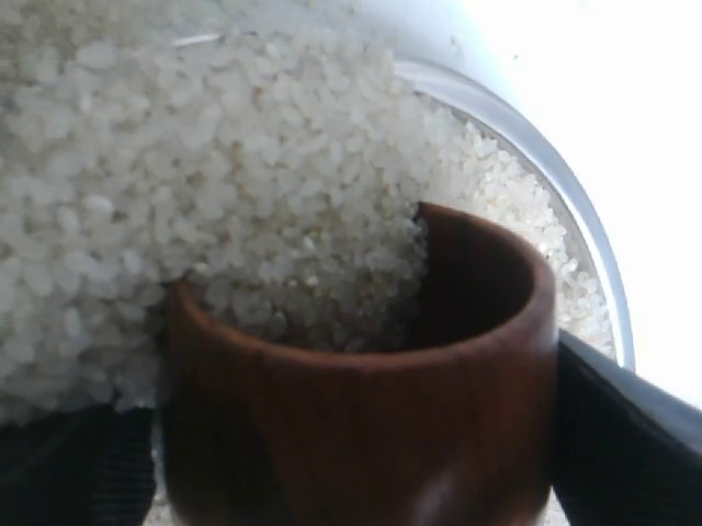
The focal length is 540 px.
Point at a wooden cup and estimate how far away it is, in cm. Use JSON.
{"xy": [428, 435], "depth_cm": 7.1}
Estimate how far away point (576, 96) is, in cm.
21.4
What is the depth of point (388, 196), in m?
0.119
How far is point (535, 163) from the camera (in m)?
0.154
